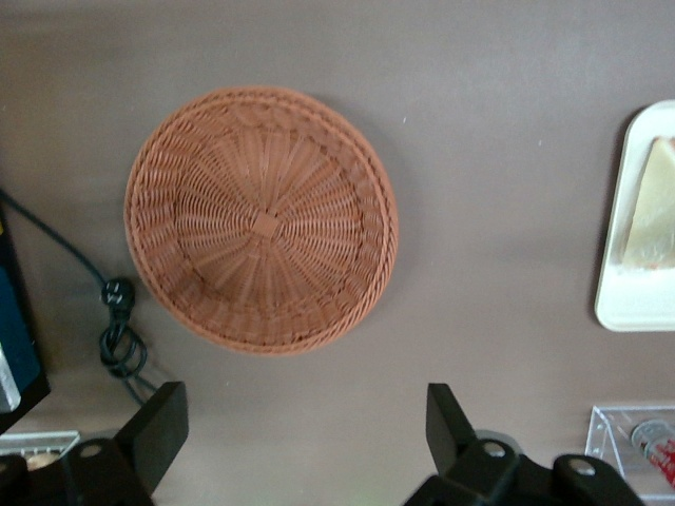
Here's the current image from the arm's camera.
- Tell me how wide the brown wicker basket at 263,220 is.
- ~28.8 centimeters.
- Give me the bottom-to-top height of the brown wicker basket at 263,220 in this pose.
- ~5.9 centimeters.
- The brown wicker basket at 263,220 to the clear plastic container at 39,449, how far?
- ~49.0 centimeters.
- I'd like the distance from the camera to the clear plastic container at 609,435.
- ~56.3 centimeters.
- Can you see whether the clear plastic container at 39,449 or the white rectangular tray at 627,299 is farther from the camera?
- The clear plastic container.
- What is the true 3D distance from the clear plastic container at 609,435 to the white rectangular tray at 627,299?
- ~20.7 centimeters.
